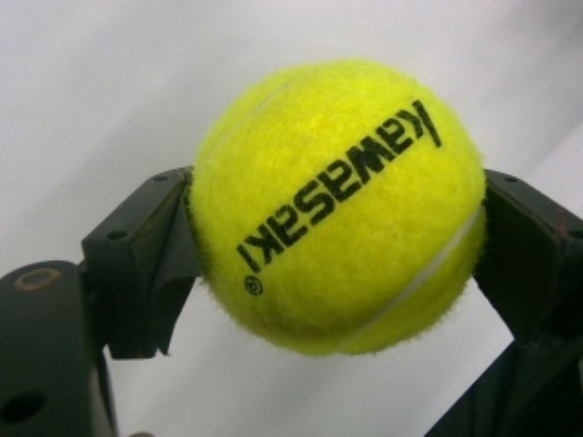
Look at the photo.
<question>Can I get the width of the tennis ball? (Unit: cm)</question>
<answer>6.5 cm.</answer>
